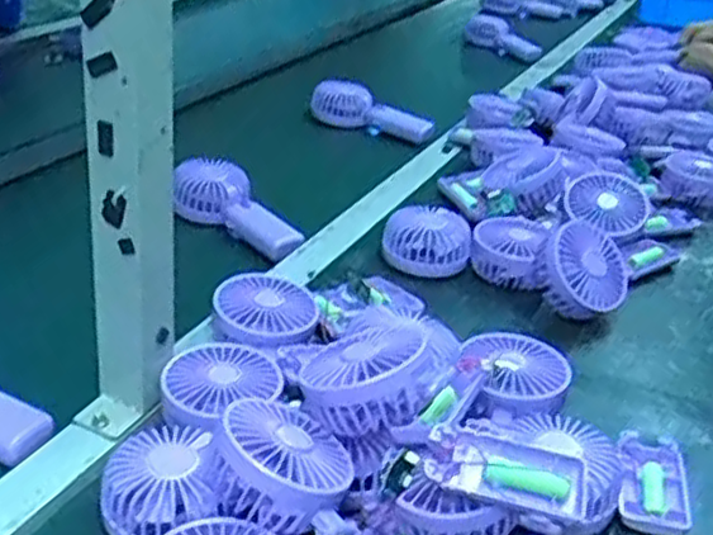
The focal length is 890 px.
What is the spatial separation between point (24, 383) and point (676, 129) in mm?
942

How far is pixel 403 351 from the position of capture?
578mm

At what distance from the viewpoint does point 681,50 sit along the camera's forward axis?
151.2 cm

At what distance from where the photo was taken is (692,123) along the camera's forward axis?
1.30 m

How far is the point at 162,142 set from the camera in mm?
574

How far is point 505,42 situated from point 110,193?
1.40m

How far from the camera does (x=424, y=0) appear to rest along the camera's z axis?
2.13 m

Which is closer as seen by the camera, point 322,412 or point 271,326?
point 322,412

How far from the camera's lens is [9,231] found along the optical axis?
0.78 meters

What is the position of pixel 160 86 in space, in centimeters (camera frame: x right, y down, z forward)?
(-12.4, -11.4, 55.8)

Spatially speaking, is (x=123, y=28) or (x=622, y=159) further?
(x=622, y=159)

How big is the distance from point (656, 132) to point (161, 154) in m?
0.83

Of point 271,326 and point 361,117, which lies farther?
point 361,117

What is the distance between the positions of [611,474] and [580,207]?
442mm

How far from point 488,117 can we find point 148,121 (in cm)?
77.9

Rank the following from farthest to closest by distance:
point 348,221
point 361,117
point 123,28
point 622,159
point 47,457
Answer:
point 361,117
point 622,159
point 348,221
point 47,457
point 123,28

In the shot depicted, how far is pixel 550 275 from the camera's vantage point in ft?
2.72

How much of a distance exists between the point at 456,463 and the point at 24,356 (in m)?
0.41

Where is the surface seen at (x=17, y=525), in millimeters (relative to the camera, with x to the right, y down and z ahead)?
(-214, 163, 555)

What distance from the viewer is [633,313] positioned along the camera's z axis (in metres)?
0.85

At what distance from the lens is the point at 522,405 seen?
652mm

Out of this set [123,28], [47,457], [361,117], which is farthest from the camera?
[361,117]

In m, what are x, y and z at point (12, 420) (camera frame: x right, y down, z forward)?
(-0.244, 0.108, 0.622)
